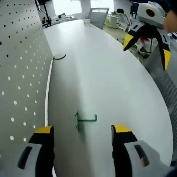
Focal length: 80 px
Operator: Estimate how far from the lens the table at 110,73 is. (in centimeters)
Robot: 22.8 centimeters
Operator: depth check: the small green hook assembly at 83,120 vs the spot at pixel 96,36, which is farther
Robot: the spot at pixel 96,36
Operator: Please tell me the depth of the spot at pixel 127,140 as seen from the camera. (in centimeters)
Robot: 6.2 centimeters
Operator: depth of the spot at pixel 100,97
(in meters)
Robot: 0.188 meters
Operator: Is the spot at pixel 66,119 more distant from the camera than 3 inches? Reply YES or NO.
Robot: YES
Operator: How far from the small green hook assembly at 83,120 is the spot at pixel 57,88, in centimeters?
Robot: 11.5 centimeters
